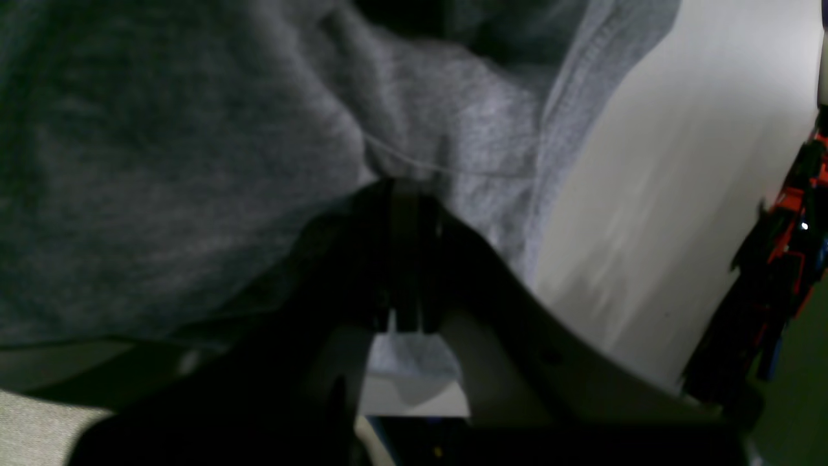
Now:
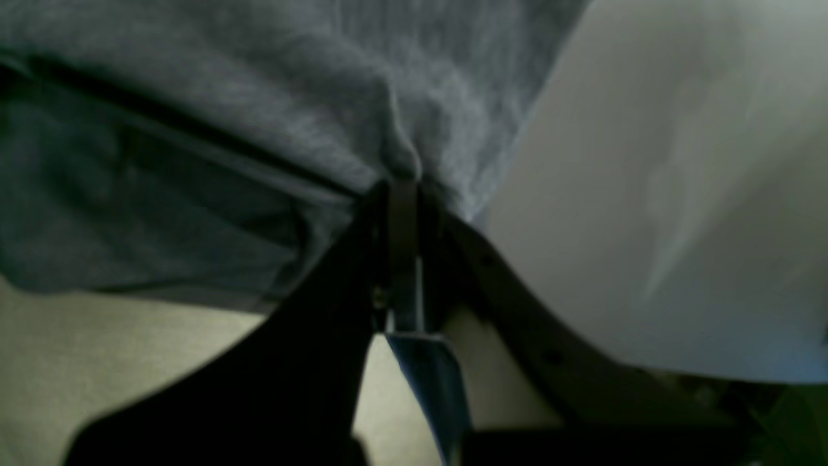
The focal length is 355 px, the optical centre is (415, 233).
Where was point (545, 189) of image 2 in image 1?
[571, 222]
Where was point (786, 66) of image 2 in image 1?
[720, 151]
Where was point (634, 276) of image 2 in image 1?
[595, 322]
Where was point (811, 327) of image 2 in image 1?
[666, 369]
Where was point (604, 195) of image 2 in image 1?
[604, 238]
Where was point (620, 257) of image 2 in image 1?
[593, 303]
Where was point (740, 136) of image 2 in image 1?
[685, 202]
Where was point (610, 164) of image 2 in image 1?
[617, 207]
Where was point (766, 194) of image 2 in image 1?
[679, 256]
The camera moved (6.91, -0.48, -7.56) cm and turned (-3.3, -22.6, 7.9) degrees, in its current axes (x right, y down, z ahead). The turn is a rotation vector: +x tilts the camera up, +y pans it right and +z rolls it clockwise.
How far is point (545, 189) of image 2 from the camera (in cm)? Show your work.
Match in image 1: (571, 222)
Lens distortion: small
Without the rotation = (571, 222) rotated by (3.3, 22.6, -7.9) degrees = (782, 154)
Disparity in x = 782 - 545 = 237 px
Pixels from centre = 782 - 415 = 367 px
Depth = (focal length × move right - pixels from centre × move ahead) / disparity = (355 × 6.91 - 367 × (-7.56)) / 237 = (2453.05 - (-2774.52)) / 237 = 5227.57 / 237 = 22.1 cm
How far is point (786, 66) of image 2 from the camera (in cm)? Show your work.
Match in image 1: (720, 151)
Lens distortion: too large to triangulate
Depth ≈ 24.3 cm
